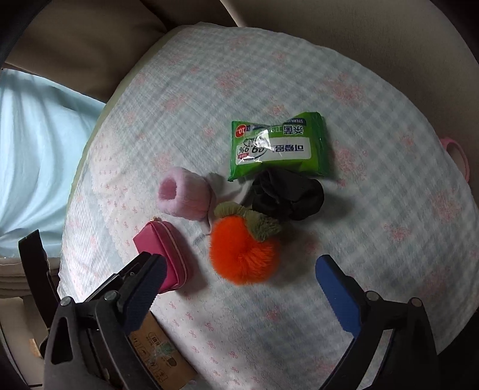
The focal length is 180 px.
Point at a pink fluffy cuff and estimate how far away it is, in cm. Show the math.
Position in the image: (183, 191)
Edges: (179, 216), (190, 171)
Apparent size = √((190 - 179)² + (216 - 171)²) = 46 px
Physical size ≈ 5.4 cm
Depth = focal length · physical size / apparent size = 180 · 5.4 / 46 = 21.1 cm
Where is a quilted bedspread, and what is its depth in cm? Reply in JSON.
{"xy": [396, 220], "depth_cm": 14.4}
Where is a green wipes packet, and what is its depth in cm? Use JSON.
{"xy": [295, 145], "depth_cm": 16.7}
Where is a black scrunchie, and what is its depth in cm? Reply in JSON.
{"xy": [285, 195], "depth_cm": 16.0}
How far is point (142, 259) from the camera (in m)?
0.137
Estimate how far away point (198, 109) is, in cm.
25.7
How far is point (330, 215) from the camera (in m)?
0.178
